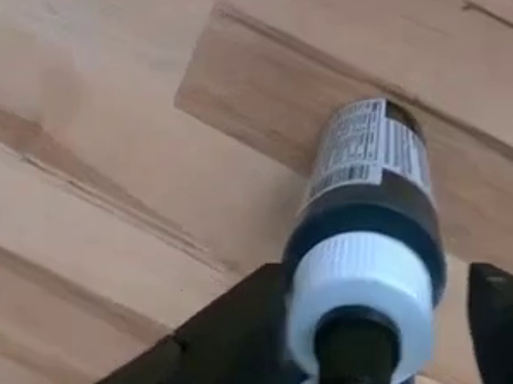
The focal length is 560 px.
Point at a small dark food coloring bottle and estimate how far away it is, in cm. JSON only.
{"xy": [364, 262], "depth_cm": 9.7}
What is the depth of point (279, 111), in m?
0.182
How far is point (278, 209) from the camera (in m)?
0.196
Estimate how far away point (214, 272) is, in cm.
21.0
